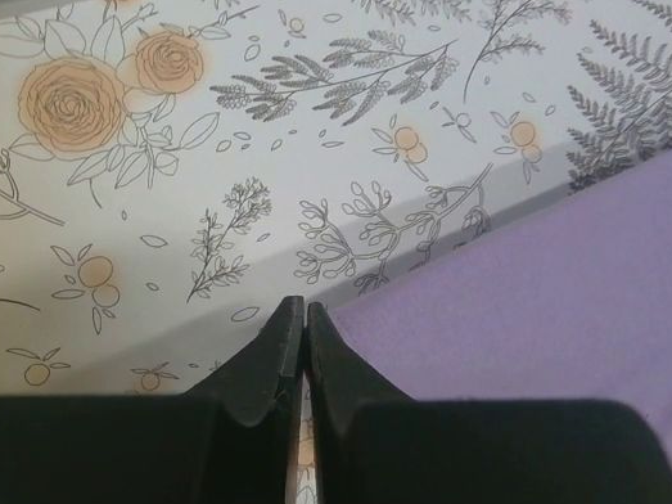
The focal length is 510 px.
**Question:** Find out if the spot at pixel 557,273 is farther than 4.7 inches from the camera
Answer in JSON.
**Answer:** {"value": true}

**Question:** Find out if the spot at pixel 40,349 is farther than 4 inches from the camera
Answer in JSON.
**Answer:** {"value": true}

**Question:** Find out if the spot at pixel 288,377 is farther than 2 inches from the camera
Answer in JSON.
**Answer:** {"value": true}

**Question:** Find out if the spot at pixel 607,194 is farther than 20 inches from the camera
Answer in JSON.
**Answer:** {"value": false}

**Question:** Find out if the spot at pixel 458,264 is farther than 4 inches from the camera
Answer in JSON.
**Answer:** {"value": true}

